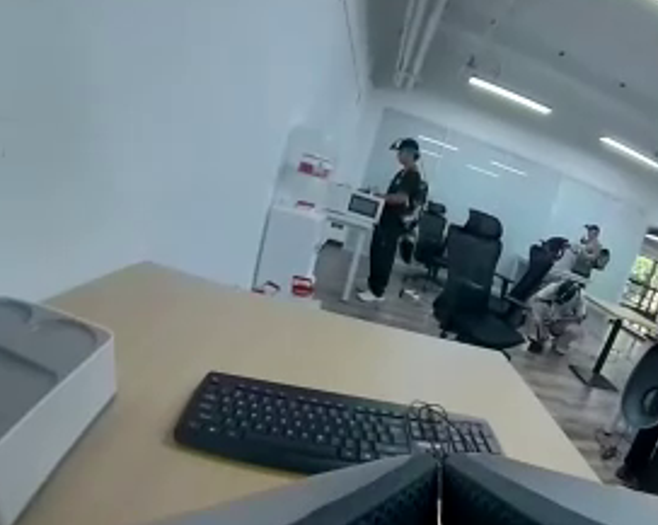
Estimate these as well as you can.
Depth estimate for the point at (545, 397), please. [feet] 7.3 feet
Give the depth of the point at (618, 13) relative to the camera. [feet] 8.0 feet
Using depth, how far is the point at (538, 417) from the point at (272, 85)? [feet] 4.9 feet
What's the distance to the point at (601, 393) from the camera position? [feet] 7.9 feet
